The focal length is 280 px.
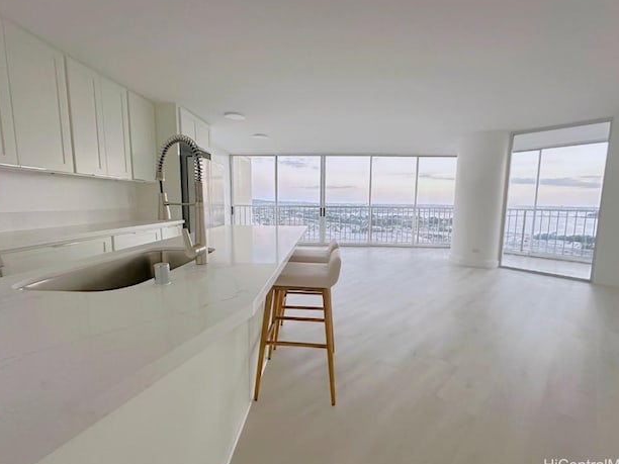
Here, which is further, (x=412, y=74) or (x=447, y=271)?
(x=447, y=271)

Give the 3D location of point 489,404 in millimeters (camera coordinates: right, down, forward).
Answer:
(1024, 983, 1591)

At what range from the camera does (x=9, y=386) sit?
0.40 m

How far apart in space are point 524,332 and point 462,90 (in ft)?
7.70

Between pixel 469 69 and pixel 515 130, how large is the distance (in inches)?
103

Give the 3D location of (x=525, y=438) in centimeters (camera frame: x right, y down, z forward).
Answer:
(107, 102, 138)

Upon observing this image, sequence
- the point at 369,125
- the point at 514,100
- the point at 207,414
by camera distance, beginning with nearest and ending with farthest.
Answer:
the point at 207,414 → the point at 514,100 → the point at 369,125

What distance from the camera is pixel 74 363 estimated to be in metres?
0.46

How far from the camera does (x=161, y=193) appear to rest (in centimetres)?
120

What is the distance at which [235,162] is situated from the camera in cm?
686

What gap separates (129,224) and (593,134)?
671 cm

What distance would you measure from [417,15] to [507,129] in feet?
11.4

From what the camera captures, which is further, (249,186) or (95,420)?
(249,186)

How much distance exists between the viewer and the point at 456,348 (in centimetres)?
217

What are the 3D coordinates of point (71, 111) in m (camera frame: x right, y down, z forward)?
(-2.00, -1.01, 2.37)

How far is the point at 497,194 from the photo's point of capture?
4403 millimetres

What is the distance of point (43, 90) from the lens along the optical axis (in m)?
2.13

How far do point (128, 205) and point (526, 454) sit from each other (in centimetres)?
415

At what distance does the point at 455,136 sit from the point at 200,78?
402 cm

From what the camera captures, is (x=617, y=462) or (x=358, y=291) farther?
(x=358, y=291)

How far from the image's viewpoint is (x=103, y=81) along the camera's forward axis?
2.66m

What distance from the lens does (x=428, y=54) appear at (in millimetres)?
2112

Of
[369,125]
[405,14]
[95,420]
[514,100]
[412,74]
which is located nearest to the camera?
[95,420]
